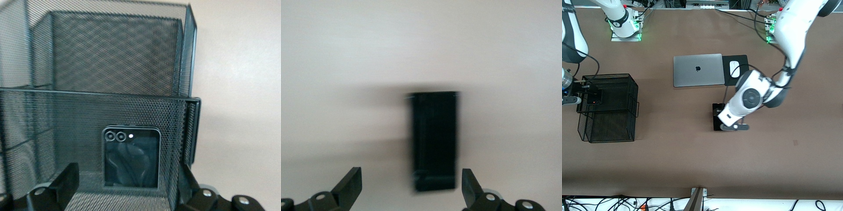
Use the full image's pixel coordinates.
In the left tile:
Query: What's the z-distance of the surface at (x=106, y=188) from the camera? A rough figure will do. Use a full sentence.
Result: From the look of it, the surface at (x=106, y=188) is 0.22 metres from the camera.
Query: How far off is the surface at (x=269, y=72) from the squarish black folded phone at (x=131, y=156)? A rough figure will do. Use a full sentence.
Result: The distance of the squarish black folded phone at (x=131, y=156) from the surface at (x=269, y=72) is about 0.32 metres.
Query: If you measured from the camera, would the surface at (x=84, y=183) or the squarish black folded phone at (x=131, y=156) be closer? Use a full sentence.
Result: Of the squarish black folded phone at (x=131, y=156) and the surface at (x=84, y=183), the one nearer the lens is the squarish black folded phone at (x=131, y=156).
